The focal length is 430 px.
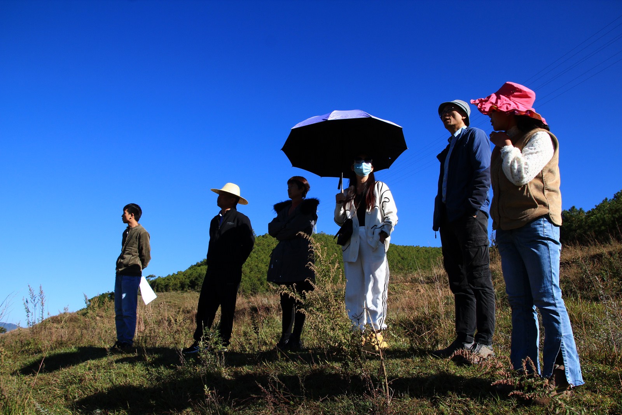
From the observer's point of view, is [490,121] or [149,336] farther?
[149,336]

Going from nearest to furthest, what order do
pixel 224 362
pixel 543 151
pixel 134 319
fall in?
1. pixel 543 151
2. pixel 224 362
3. pixel 134 319

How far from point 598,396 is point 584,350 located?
1.02 metres

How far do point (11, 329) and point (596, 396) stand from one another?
9.72 metres

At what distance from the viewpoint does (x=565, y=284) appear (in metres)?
6.91

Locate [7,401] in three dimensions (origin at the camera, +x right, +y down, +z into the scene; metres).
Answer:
(-2.75, 1.76, 3.89)

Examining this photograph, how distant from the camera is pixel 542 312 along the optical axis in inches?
101

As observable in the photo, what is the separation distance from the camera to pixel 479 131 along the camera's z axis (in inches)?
147

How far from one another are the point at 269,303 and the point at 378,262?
5868 mm

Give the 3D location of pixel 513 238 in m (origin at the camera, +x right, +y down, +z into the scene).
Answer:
(1.30, 0.20, 2.76)

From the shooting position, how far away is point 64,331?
8609mm

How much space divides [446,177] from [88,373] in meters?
4.48

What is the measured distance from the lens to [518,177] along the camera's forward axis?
2594 millimetres

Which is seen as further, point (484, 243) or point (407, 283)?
point (407, 283)

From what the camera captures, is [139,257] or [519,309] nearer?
[519,309]

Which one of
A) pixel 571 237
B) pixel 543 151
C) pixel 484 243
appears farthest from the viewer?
pixel 571 237

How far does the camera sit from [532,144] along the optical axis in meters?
2.66

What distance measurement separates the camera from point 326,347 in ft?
11.4

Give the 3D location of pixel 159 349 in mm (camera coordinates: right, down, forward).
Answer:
(-2161, 2036, 6133)

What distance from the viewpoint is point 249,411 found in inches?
123

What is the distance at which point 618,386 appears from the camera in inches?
112

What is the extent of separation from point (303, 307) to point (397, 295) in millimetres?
4650

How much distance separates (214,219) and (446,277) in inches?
265
